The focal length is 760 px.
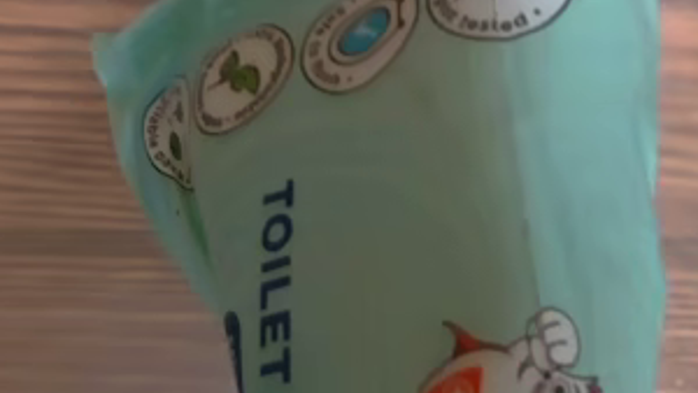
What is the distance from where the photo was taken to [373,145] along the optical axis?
7.2 centimetres

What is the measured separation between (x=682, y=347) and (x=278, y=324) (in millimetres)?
201

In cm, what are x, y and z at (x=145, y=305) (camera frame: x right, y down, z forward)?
(-6.2, 3.3, 23.7)

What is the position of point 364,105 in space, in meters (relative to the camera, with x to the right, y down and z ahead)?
(0.002, -0.009, 0.073)

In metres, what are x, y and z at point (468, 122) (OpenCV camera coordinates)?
(0.011, -0.007, 0.069)

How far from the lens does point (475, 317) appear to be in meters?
0.065

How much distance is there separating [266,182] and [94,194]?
163mm

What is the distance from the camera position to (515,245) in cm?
6.6

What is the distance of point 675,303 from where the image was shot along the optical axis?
22.8 cm

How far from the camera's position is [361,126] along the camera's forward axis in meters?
0.072

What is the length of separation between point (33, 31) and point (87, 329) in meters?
0.091

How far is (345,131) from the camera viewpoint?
0.073 m

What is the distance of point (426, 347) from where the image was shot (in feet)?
0.215

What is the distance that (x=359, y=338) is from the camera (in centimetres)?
6.8

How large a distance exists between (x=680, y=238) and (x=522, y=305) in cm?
17.8

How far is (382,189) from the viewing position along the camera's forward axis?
70 mm
